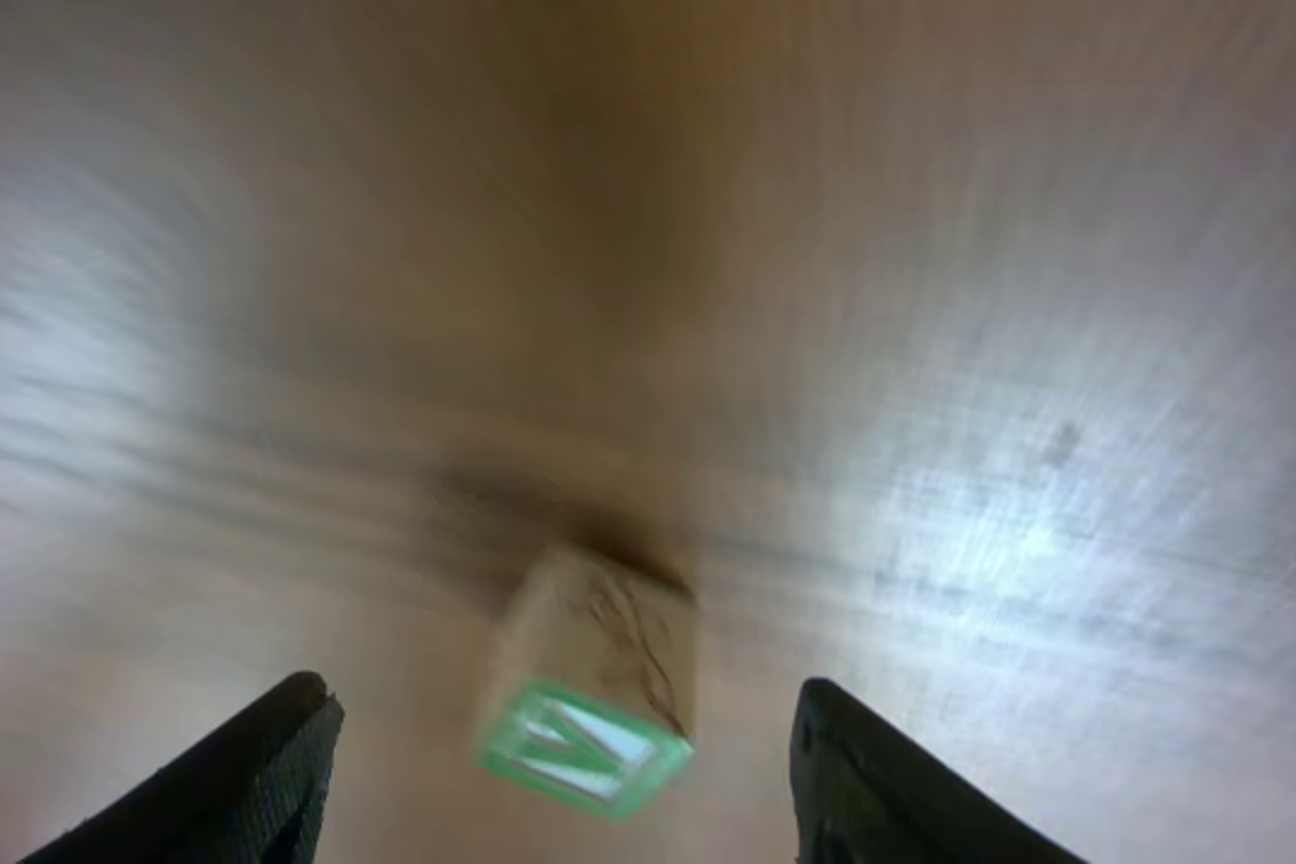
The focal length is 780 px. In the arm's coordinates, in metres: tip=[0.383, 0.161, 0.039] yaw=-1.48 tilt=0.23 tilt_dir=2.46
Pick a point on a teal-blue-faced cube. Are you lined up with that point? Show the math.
Teal-blue-faced cube: at (589, 716)
Spot straight below the gripper: (605, 471)
Offset right in the image ~ 0.001 m
Offset up in the image ~ -0.028 m
Image right, in the arm's axes = (cos(yaw), sin(yaw)) = (cos(-1.48), sin(-1.48)) = (0.091, -0.996)
Image up, in the arm's axes = (-sin(yaw), cos(yaw)) = (0.996, 0.091)
Move = offset right * image right + offset up * image up = 0.001 * (0.091, -0.996) + (-0.028) * (0.996, 0.091) = (-0.028, -0.004) m
Goal = tip + move = (0.383, 0.161) + (-0.028, -0.004) = (0.355, 0.157) m
Distance to move = sqrt((-0.028)**2 + (-0.004)**2) = 0.028 m
Lined up (within 0.02 m)? 0.028 >= 0.02, so no
